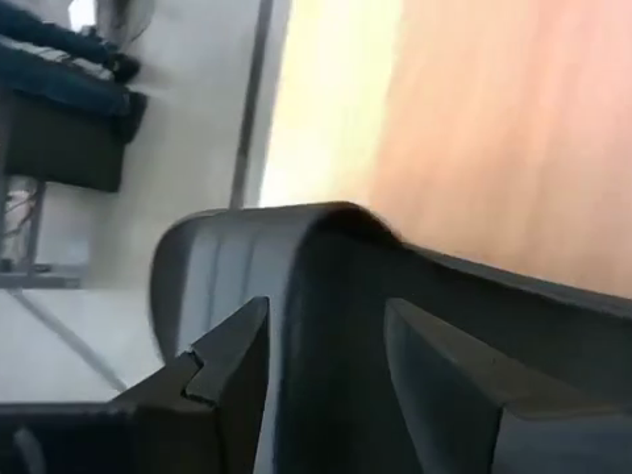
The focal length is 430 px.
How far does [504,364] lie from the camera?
71mm

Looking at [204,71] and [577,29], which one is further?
[204,71]

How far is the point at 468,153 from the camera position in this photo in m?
0.164

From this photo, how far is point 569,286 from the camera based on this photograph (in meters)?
0.138

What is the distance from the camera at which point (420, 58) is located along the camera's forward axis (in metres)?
0.180

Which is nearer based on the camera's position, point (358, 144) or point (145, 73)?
point (358, 144)

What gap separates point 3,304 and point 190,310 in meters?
4.247

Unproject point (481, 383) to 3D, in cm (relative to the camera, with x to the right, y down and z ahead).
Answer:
(2.5, 2.2, 6.5)

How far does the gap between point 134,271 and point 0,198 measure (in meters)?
0.876

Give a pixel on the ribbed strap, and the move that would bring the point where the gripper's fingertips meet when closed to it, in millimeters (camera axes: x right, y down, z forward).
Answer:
(213, 263), offset (-42, -10, 51)

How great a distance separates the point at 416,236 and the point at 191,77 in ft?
6.807

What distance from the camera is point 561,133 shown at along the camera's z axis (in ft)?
0.475

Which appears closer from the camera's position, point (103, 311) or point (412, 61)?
point (412, 61)

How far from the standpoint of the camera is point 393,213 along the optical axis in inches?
7.13

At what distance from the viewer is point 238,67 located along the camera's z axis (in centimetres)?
177.0

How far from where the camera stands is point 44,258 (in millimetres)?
2939

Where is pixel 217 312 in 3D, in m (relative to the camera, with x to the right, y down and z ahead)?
(-0.036, 0.028, 0.154)

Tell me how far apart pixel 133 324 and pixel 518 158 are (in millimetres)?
2228
